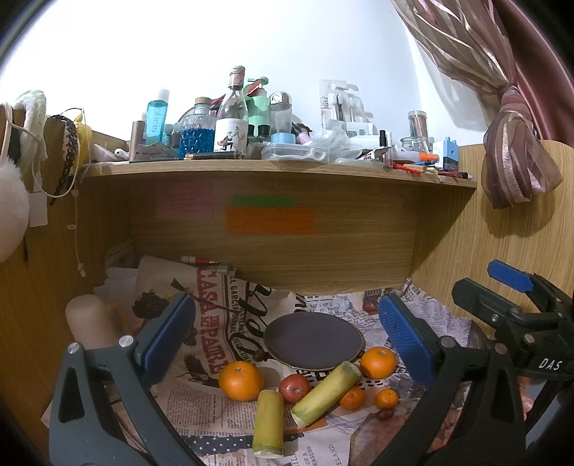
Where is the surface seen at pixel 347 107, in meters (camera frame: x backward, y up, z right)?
(-0.438, 0.286, 0.138)

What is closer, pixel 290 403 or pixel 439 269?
pixel 290 403

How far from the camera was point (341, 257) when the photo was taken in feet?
1.817

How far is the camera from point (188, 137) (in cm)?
29.1

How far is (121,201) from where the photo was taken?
1.350 feet

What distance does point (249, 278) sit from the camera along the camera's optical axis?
52.9cm

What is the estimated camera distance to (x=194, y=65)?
0.414 metres

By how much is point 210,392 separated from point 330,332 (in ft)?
0.911

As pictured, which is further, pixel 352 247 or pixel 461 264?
pixel 352 247

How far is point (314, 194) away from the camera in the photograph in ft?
1.681

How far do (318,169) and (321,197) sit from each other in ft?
0.769

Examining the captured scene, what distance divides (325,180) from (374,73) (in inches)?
14.88

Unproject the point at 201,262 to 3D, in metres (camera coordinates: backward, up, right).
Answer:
(-0.480, -0.074, -0.199)

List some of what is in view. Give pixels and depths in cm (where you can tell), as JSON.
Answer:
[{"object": "red apple", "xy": [294, 388], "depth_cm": 25.2}, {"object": "dark brown plate", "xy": [314, 338], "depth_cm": 41.4}, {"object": "newspaper", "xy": [215, 322], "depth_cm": 38.8}, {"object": "pale cylinder", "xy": [89, 322]}, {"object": "back panel", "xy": [287, 243], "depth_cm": 52.7}]

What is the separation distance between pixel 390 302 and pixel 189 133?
333 mm

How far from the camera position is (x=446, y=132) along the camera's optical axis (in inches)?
17.42

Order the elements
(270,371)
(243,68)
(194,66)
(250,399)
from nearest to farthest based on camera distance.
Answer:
(250,399) → (243,68) → (270,371) → (194,66)

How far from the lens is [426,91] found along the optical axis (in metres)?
0.479
